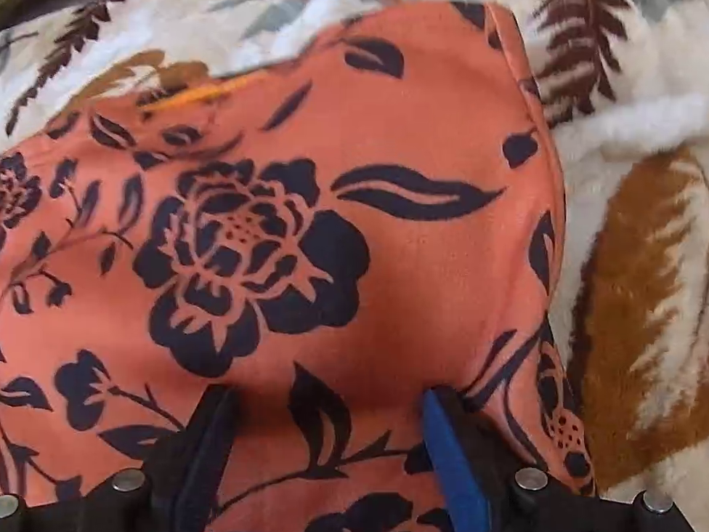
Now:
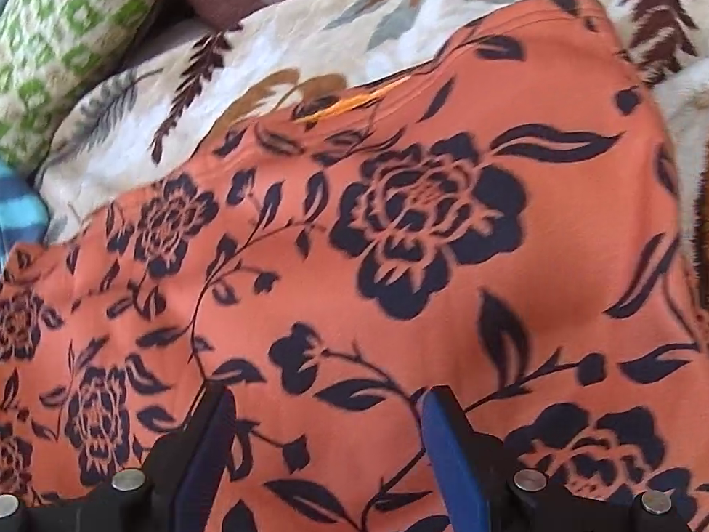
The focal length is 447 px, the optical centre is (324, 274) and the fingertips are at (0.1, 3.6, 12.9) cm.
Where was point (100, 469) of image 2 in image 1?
out of view
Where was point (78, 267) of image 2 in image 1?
out of view
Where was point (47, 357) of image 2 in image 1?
out of view
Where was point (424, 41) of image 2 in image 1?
[302, 38]
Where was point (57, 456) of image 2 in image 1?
out of view
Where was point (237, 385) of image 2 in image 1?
[22, 407]
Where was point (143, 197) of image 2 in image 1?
out of view
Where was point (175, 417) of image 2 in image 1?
out of view
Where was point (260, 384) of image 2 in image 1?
[45, 410]
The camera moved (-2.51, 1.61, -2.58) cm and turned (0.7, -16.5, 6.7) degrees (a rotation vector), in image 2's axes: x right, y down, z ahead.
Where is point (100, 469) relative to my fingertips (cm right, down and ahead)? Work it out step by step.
Match in image 1: out of view, so can't triangulate
Depth by eye ≈ 20.8 cm
Right of the camera ≈ -12.4 cm
Down from the camera ≈ 10.8 cm
Offset = (right, down, depth) - fingertips = (-12.4, 10.8, 20.8) - (0.1, 3.6, 12.9) = (-12.5, 7.2, 7.9) cm
Between the fingers? no
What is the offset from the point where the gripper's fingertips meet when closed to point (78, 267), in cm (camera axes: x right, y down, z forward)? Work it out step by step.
Match in image 1: out of view, so can't triangulate
Depth by eye ≈ 30.7 cm
Right of the camera ≈ -19.0 cm
Down from the camera ≈ -0.6 cm
Offset = (right, down, depth) - fingertips = (-19.0, -0.6, 30.7) - (0.1, 3.6, 12.9) = (-19.1, -4.2, 17.8) cm
Between the fingers? no
